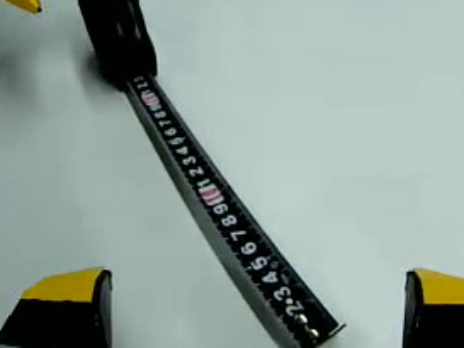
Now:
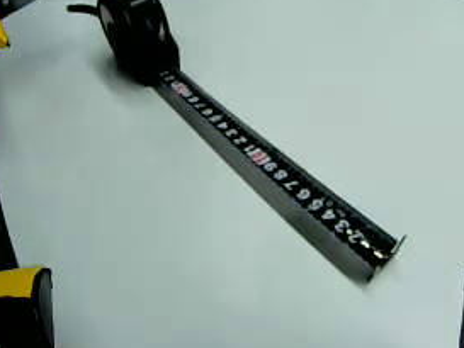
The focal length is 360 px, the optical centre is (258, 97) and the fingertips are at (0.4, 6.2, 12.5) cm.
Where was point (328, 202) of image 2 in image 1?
[273, 263]
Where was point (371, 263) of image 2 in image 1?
[303, 343]
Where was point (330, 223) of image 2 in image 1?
[270, 288]
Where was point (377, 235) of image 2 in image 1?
[317, 312]
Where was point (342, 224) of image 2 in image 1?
[283, 292]
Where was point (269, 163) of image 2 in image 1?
[220, 205]
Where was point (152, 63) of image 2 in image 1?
[125, 68]
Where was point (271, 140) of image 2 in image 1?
[227, 176]
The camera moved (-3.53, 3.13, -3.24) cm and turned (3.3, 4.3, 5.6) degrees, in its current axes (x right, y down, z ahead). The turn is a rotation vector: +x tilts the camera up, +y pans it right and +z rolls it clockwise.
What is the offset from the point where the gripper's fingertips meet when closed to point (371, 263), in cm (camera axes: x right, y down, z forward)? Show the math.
Same point in image 1: (303, 343)
Lens distortion: too large to triangulate
Depth by eye ≈ 16.0 cm
Right of the camera ≈ 5.7 cm
Down from the camera ≈ 8.3 cm
Offset = (right, down, depth) − fingertips = (5.7, 8.3, 16.0) − (0.4, 6.2, 12.5) = (5.3, 2.1, 3.5) cm
Between the fingers? no
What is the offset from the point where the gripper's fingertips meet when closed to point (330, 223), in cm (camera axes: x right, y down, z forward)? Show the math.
Same point in image 1: (270, 288)
Lens distortion: too large to triangulate
Depth by eye ≈ 18.2 cm
Right of the camera ≈ 3.9 cm
Down from the camera ≈ 6.8 cm
Offset = (right, down, depth) − fingertips = (3.9, 6.8, 18.2) − (0.4, 6.2, 12.5) = (3.5, 0.6, 5.7) cm
Between the fingers? no
